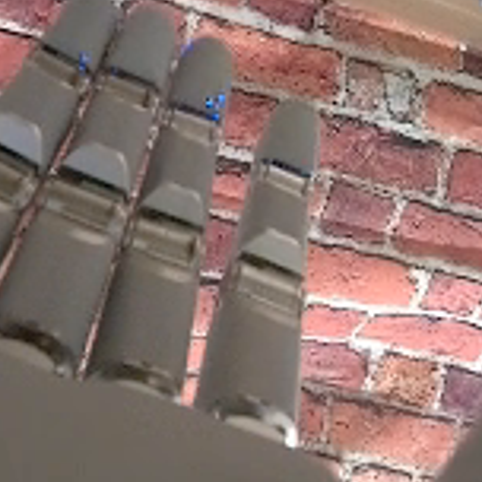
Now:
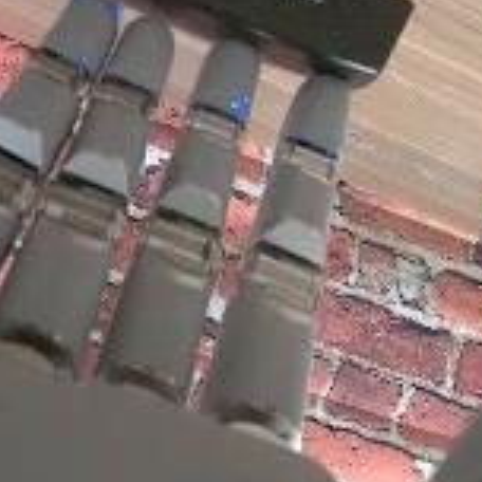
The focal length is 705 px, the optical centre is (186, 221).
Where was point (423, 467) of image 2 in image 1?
[418, 277]
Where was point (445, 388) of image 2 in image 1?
[436, 198]
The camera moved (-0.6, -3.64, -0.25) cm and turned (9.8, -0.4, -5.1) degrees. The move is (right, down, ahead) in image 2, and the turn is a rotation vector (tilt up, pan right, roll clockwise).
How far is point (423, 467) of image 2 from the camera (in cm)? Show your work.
Same point in image 1: (418, 277)
Lens distortion: small, but non-square pixels can throw off triangulation
Depth by eye ≈ 81.5 cm
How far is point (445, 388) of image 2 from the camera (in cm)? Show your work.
Same point in image 1: (436, 198)
Lens distortion: small, but non-square pixels can throw off triangulation
Depth by eye ≈ 83.1 cm
